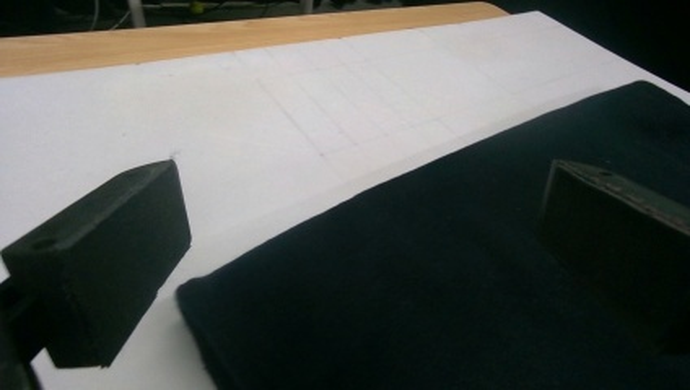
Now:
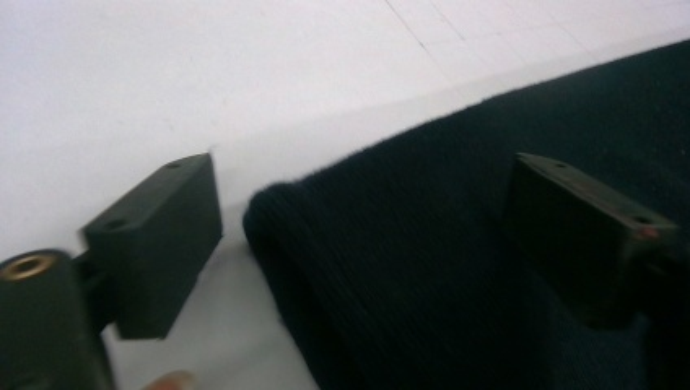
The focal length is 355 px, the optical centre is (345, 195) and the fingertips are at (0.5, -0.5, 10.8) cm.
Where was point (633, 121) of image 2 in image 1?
[477, 190]
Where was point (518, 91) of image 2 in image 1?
[392, 180]
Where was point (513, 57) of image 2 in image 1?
[396, 152]
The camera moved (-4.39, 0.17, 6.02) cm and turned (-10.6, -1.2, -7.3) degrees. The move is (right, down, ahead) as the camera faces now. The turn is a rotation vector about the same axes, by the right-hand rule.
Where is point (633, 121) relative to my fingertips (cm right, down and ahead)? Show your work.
In image 1: (477, 190)
Lens distortion: small
With the camera's turn undone = (477, 190) rotated by (10.6, 1.2, 7.3) degrees = (491, 141)
Disparity in x = 491 − 633 = -142 px
Pixels from centre = 491 − 345 = 146 px
Depth = (focal length × move right − pixels from centre × move ahead) / disparity = (355 × (-4.39) − 146 × 6.02) / (-142) = (-1558.45 − 878.92) / (-142) = -2437.37 / (-142) = 17.2 cm
Right of the camera ≈ 14.2 cm
Down from the camera ≈ -3.7 cm
From the fingertips = (right, down, depth) − fingertips = (14.2, -3.7, 17.2) − (0.5, -0.5, 10.8) = (13.7, -3.2, 6.4) cm
Between the fingers? no
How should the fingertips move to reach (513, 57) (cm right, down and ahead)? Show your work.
In image 1: (396, 152)
Lens distortion: small
With the camera's turn undone = (396, 152) rotated by (10.6, 1.2, 7.3) degrees = (415, 91)
Disparity in x = 415 − 513 = -98 px
Pixels from centre = 415 − 345 = 70 px
Depth = (focal length × move right − pixels from centre × move ahead) / disparity = (355 × (-4.39) − 70 × 6.02) / (-98) = (-1558.45 − 421.4) / (-98) = -1979.85 / (-98) = 20.2 cm
Right of the camera = (x − centre x) × depth / focal length = (513 − 345) × 20.2 / 355 = 9.6 cm
Down from the camera = (y − centre y) × depth / focal length = (57 − 195) × 20.2 / 355 = -7.9 cm
From the fingertips = (right, down, depth) − fingertips = (9.6, -7.9, 20.2) − (0.5, -0.5, 10.8) = (9.1, -7.4, 9.4) cm
Between the fingers? no
